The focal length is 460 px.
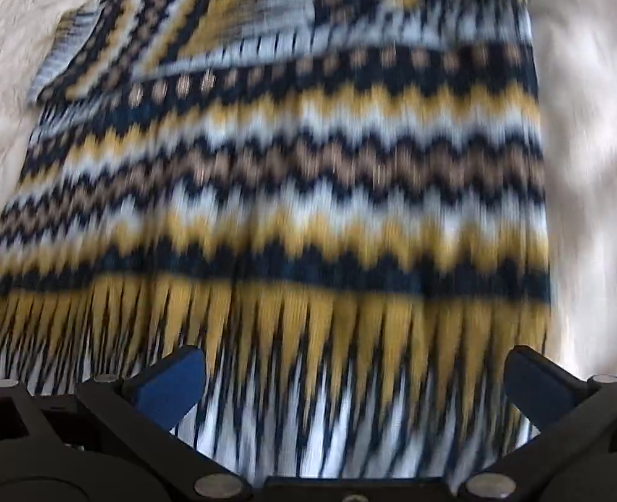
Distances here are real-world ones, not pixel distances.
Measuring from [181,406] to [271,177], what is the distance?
0.142 meters

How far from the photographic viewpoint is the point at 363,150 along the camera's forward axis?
0.220 meters

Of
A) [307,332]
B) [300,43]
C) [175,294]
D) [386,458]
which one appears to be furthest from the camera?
[300,43]

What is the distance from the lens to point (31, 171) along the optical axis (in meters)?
0.329

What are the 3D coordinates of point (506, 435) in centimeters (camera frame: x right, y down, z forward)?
(7.4, 7.2, 15.5)

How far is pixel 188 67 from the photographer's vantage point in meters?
0.286

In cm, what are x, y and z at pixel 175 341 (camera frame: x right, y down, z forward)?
(-6.5, 4.4, 21.5)

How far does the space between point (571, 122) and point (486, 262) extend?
8.6 centimetres

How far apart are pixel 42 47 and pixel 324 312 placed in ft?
1.491

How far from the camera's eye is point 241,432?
19.4 centimetres

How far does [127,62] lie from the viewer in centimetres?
31.5

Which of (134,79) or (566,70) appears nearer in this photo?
(566,70)

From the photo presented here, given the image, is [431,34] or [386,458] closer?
[386,458]

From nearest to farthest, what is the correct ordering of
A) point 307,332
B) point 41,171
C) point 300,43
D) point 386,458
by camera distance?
point 386,458 → point 307,332 → point 300,43 → point 41,171

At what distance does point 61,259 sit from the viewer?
11.00 inches

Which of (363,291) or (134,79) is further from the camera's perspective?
(134,79)

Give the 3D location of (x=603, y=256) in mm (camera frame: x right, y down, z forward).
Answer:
(122, 3, 164)

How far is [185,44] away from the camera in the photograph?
0.955 ft

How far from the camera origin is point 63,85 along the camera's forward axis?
0.332 meters

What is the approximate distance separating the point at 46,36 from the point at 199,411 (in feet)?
1.516

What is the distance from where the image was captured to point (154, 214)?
9.90 inches

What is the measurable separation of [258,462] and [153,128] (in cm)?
21.7

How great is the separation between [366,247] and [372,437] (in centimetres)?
8.2
